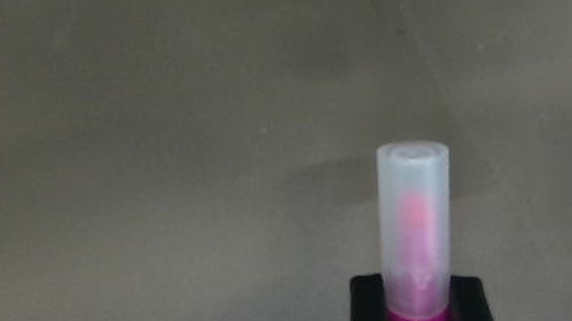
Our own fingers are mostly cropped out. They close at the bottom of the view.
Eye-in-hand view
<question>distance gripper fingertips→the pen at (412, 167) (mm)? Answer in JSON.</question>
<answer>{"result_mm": 40}</answer>
